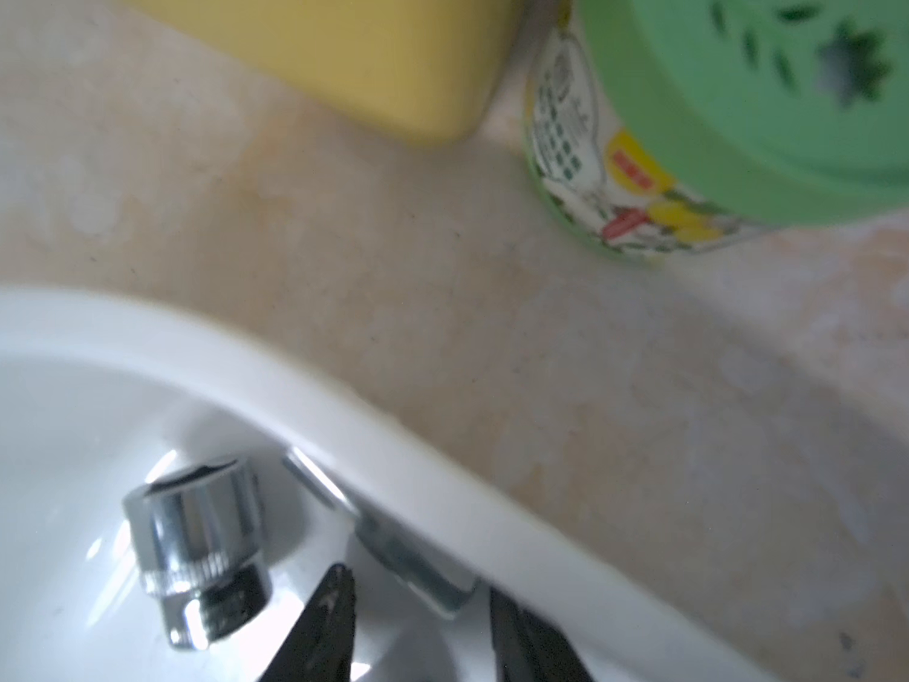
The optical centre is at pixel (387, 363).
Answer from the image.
Prompt: Express the green-lidded jar's location in a fingertip-centered frame whose axes match the camera (x right, y up, z backward). Units: centimetres.
Response: (4.2, 8.0, 4.5)

Prompt: Measured from the gripper fingertips, where does the stubby chrome socket sit? Use centimetres and the camera axes x right, y up, z backward, and give x, y, z.
Response: (-4.4, 1.5, 1.2)

